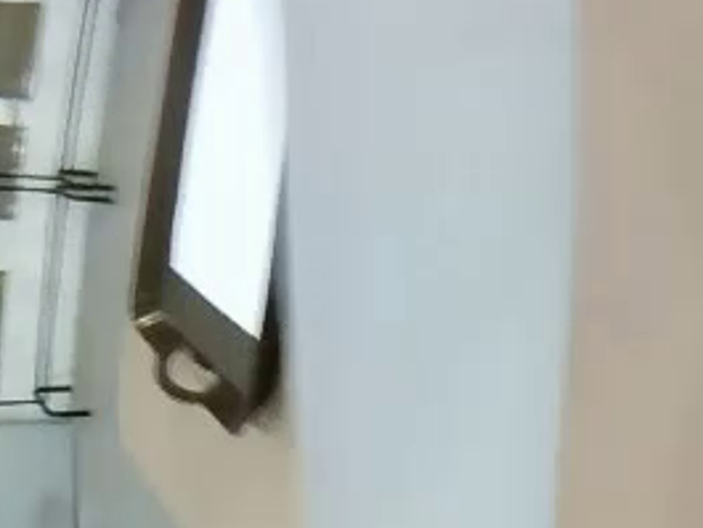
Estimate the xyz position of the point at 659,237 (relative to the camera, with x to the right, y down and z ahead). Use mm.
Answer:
(129, -13, 389)

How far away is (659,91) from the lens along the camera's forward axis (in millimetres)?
392

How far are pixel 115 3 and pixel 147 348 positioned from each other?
3625 mm

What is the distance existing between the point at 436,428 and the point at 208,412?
661 mm

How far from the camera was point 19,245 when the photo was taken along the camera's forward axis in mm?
4332

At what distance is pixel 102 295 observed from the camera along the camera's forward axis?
13.754ft

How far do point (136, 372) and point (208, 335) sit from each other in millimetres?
208

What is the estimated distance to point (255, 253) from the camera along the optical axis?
71.4 centimetres

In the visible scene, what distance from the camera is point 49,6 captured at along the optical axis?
403.2 centimetres

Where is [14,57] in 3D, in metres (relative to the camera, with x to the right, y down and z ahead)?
(-1.476, -0.945, 4.005)

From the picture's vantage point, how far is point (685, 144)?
37.9cm

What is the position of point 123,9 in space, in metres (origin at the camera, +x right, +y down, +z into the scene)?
(-1.029, -1.182, 4.202)

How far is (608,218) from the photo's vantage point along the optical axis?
41.5cm

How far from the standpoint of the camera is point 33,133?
4146 millimetres

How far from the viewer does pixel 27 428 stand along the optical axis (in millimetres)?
4502
